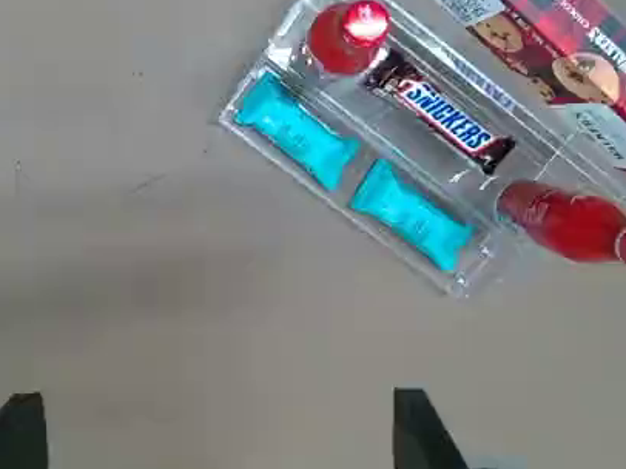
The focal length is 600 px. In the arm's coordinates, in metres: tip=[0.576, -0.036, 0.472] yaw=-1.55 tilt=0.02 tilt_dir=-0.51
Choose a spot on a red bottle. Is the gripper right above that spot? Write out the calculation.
Red bottle: at (575, 226)
Going straight down, the gripper lands at: (246, 196)
Offset right in the image: about 0.240 m
Offset up in the image: about -0.003 m
Image right, in the arm's axes = (cos(yaw), sin(yaw)) = (cos(-1.55), sin(-1.55)) = (0.021, -1.000)
Image up, in the arm's axes = (-sin(yaw), cos(yaw)) = (1.000, 0.021)
Move = offset right * image right + offset up * image up = 0.240 * (0.021, -1.000) + (-0.003) * (1.000, 0.021) = (0.002, -0.240) m
Goal = tip + move = (0.576, -0.036) + (0.002, -0.240) = (0.578, -0.276) m
Length of the move = sqrt(0.002^2 + (-0.240)^2) = 0.240 m
Lined up (within 0.02 m)? 0.240 >= 0.02, so no
